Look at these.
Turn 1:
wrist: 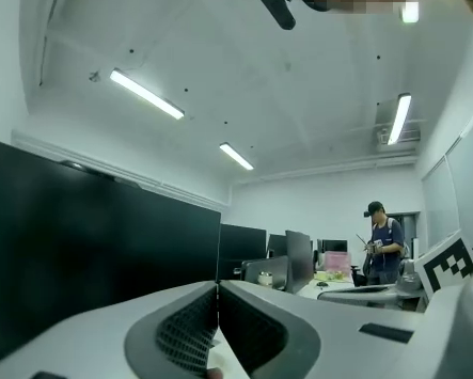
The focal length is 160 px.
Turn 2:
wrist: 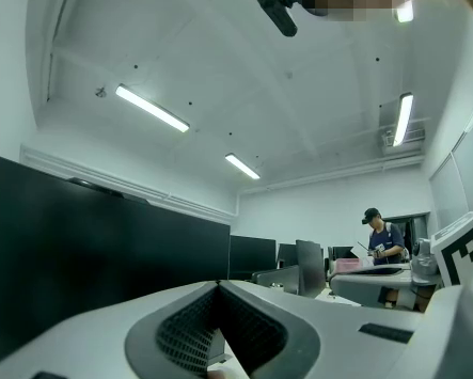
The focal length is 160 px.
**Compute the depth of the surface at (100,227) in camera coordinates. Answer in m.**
about 0.17 m

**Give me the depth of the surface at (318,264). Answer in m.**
about 0.94 m

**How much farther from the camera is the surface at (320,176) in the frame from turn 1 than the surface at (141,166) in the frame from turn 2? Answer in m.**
1.04 m

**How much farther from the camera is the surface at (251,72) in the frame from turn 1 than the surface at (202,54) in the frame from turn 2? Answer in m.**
0.34 m

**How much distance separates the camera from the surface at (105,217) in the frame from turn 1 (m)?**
about 0.19 m

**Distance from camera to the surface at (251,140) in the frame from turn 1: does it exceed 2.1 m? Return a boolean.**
true

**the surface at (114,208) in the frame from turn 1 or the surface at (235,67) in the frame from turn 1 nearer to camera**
the surface at (114,208) in the frame from turn 1

